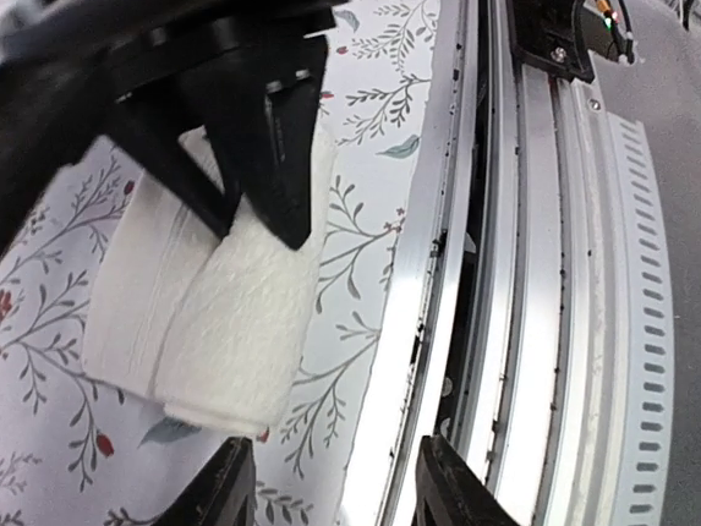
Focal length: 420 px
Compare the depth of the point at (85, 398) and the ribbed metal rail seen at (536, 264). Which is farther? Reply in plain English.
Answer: Farther: the ribbed metal rail seen at (536, 264)
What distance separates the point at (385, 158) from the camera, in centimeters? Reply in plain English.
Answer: It's roughly 21.4cm from the lens.
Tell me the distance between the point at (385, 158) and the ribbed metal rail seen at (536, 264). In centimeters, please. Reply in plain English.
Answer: approx 9.6cm
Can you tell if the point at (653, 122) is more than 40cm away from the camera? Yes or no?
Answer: No.
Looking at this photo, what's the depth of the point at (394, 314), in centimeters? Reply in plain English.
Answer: The point at (394, 314) sits about 18.4cm away.
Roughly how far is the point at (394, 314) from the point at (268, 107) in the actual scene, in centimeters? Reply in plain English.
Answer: Looks like 11.1cm.
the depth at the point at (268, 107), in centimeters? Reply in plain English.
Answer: Roughly 10.5cm.
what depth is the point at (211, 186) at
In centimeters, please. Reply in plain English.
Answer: The point at (211, 186) sits about 14.6cm away.
